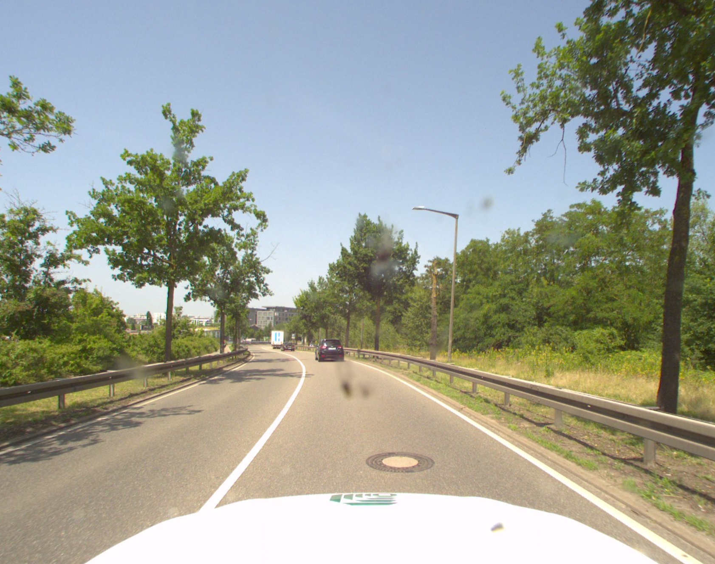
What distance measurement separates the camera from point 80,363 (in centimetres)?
1526

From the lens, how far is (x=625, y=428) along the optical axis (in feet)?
14.4

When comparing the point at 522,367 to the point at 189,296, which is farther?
the point at 189,296

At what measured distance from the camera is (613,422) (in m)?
4.60

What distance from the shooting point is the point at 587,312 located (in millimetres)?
29959

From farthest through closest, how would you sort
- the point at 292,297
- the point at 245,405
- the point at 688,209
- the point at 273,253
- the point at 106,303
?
the point at 292,297
the point at 273,253
the point at 106,303
the point at 245,405
the point at 688,209

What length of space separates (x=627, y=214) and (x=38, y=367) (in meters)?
16.4

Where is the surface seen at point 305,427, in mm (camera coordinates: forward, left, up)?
(6988, 905, -2534)

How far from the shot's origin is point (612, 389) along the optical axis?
426 inches

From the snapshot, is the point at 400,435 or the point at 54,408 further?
the point at 54,408

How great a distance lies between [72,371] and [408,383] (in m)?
12.2

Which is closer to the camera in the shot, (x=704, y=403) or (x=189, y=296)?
(x=704, y=403)

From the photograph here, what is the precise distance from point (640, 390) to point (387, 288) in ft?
62.3

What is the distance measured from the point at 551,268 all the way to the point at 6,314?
102 feet

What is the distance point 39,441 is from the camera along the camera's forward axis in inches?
244

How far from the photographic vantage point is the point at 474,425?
22.6ft

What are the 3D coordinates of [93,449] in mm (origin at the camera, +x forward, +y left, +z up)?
(5696, 3815, -2387)

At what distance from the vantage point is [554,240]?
28.5m

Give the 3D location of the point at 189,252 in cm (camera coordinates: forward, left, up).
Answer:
(1572, 629, 104)

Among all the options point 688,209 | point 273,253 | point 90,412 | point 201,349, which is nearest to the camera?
point 688,209

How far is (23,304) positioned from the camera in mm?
14759

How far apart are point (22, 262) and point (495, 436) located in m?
18.5

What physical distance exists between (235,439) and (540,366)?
13.8m
